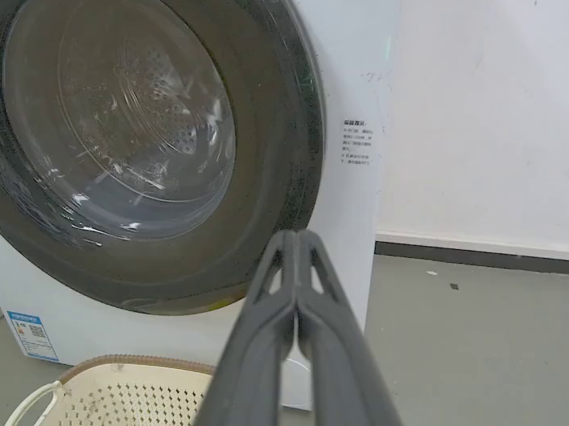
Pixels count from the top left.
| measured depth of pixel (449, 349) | 76.0 cm |
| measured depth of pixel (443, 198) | 92.3 cm |
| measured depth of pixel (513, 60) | 76.2 cm |
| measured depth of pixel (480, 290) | 91.2 cm |
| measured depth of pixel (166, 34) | 43.4 cm |
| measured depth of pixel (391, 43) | 35.4 cm |
